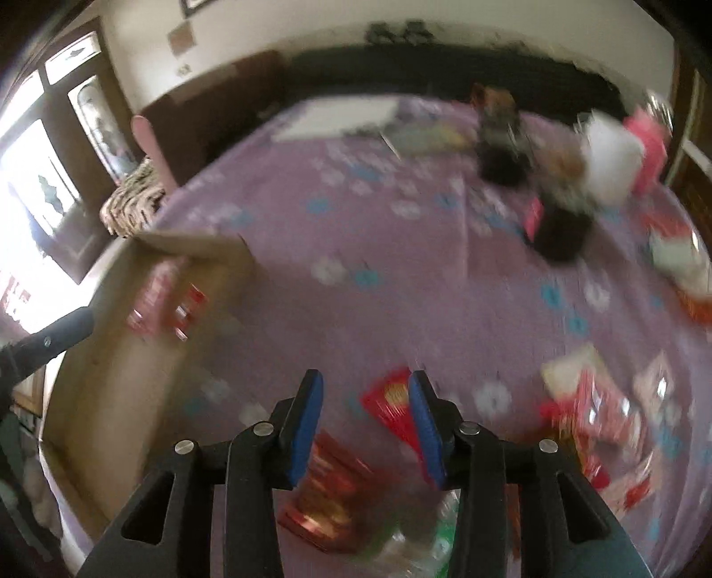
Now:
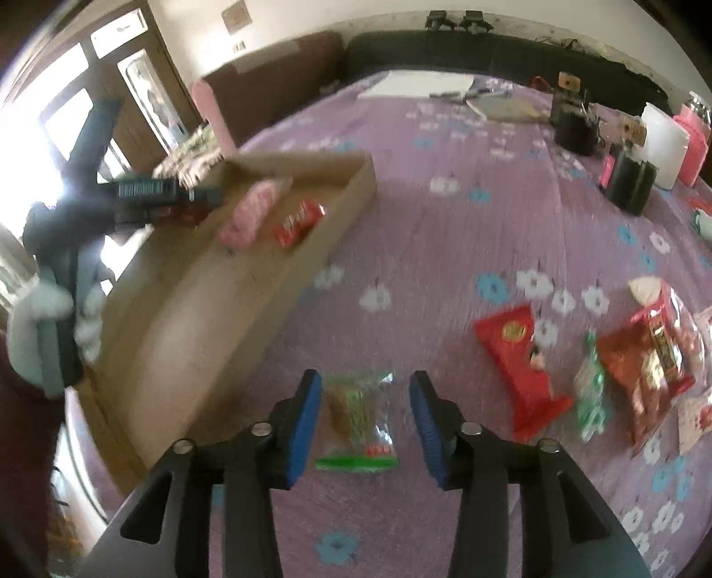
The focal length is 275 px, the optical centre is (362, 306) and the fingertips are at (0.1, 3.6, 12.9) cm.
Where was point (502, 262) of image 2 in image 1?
[379, 367]
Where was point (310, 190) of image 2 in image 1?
[204, 271]
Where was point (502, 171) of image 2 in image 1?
[399, 239]
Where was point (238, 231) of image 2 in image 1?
[144, 318]
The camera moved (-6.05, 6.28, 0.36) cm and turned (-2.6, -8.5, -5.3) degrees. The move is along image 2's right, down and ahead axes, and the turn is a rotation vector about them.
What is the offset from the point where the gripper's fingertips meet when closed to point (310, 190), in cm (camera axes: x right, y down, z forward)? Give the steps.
Match in image 1: (204, 271)
Lens distortion: too large to triangulate
Estimated depth ≈ 23.5 cm
Right of the camera ≈ -4.8 cm
Down from the camera ≈ -10.7 cm
Offset = (right, down, depth) - fingertips = (-4.8, -10.7, 23.5) - (0.1, 3.6, 12.9) = (-4.9, -14.3, 10.6) cm
If I closed now, would that point be between the fingertips? no
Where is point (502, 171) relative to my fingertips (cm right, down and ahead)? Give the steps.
Match in image 1: (399, 239)
Lens distortion: too large to triangulate
Estimated depth ≈ 20.9 cm
Right of the camera ≈ 13.0 cm
Down from the camera ≈ -12.5 cm
Offset = (right, down, depth) - fingertips = (13.0, -12.5, 20.9) - (0.1, 3.6, 12.9) = (12.9, -16.1, 8.0) cm
If I closed now, would that point be between the fingertips? no
